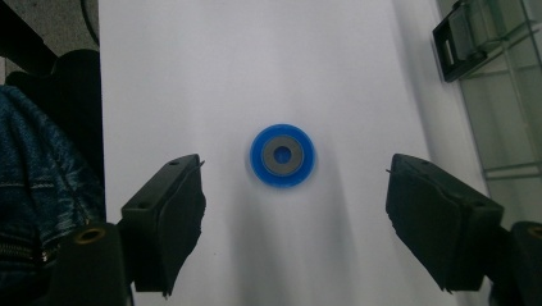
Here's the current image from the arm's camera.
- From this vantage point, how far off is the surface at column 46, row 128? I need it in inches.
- The depth is 8.8 inches.
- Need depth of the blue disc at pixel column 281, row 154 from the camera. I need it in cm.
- Somewhere near 12.7 centimetres.
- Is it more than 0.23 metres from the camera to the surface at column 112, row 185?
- No.
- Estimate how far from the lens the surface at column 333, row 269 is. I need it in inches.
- Depth: 4.9 inches.
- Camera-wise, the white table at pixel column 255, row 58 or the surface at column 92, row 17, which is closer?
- Looks like the white table at pixel column 255, row 58.
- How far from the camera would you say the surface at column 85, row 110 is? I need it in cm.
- Roughly 24.5 centimetres from the viewpoint.
